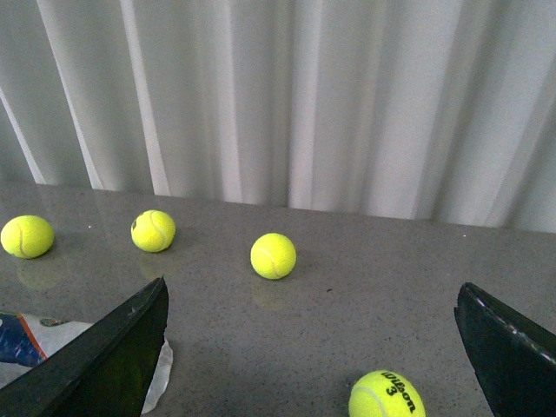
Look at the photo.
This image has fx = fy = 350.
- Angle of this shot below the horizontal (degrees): 30
